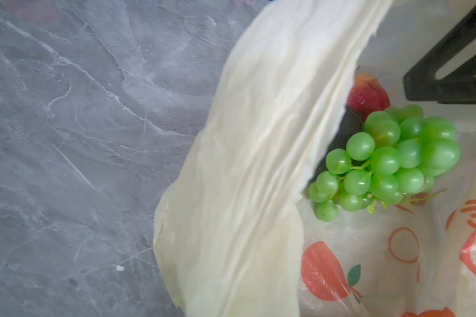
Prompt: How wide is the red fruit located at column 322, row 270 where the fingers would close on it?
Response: 3.5 cm

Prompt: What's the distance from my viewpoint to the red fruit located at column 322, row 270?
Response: 18.2 cm

